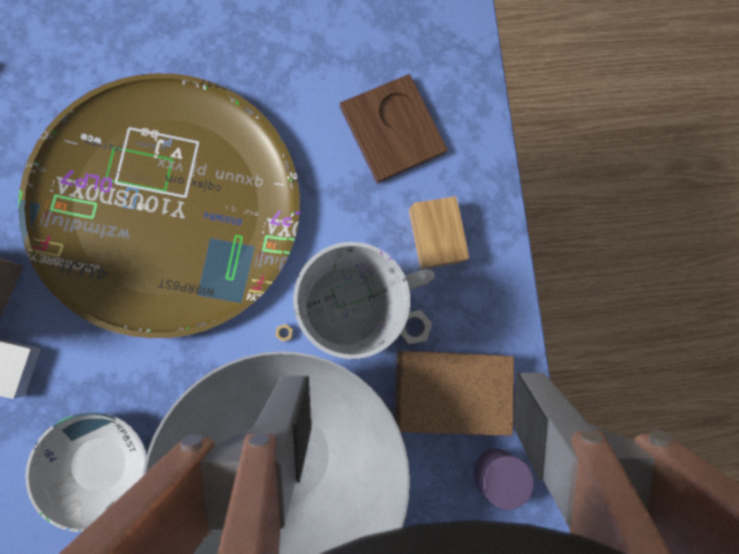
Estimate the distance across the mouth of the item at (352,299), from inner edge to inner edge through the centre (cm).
7.2cm
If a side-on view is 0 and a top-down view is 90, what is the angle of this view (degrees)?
81°
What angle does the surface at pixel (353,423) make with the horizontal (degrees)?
54°
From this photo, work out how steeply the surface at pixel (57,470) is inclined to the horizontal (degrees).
32°
